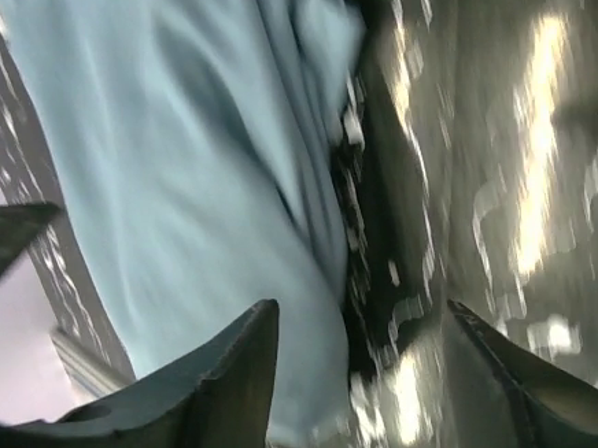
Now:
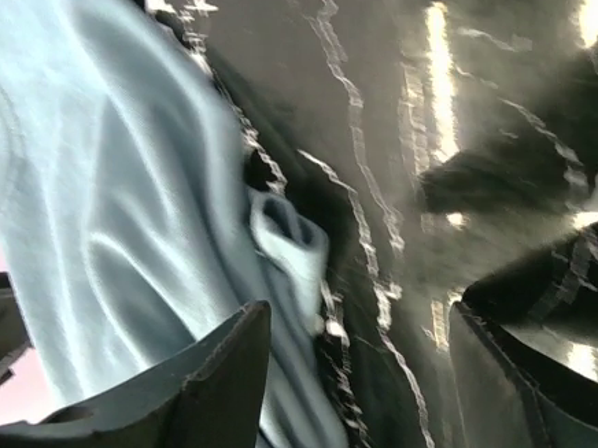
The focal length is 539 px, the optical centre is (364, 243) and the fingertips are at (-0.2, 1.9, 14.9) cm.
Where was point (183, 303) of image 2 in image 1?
[236, 73]
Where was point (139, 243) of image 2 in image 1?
[200, 17]
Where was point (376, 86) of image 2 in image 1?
out of view
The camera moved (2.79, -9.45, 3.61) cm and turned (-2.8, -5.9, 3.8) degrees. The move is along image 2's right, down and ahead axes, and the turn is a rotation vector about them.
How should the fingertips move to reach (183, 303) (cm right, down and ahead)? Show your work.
Same point in image 1: (236, 73)
Lens distortion: small
Corrected for the turn = (236, 73) rotated by (2.8, 5.9, -3.8) degrees = (280, 54)
Disparity in y = 54 − 303 = -249 px
Pixels from centre = 54 − 243 = -189 px
Depth = (focal length × move down − pixels from centre × move ahead) ÷ disparity = (539 × (-9.45) − (-189) × 3.61) ÷ (-249) = (-5093.55 − (-682.29)) ÷ (-249) = -4411.26 ÷ (-249) = 17.7 cm
Right of the camera = (x − centre x) × depth ÷ focal length = (183 − 364) × 17.7 ÷ 539 = -5.9 cm
Down from the camera = (y − centre y) × depth ÷ focal length = (303 − 243) × 17.7 ÷ 539 = 2.0 cm
Offset = (right, down, depth) − fingertips = (-5.9, 2.0, 17.7) − (-0.2, 1.9, 14.9) = (-5.7, 0.1, 2.8) cm
Would the fingertips close on that exact spot? no
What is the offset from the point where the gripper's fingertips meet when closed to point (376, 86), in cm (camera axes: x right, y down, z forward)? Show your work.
Same point in image 1: out of view, so can't triangulate
Depth by eye ≈ 12.9 cm
Right of the camera = (x − centre x) × depth ÷ focal length = (376 − 364) × 12.9 ÷ 539 = 0.3 cm
Down from the camera = (y − centre y) × depth ÷ focal length = (86 − 243) × 12.9 ÷ 539 = -3.8 cm
Offset = (right, down, depth) − fingertips = (0.3, -3.8, 12.9) − (-0.2, 1.9, 14.9) = (0.5, -5.7, -2.0) cm
Would the fingertips close on that exact spot? no
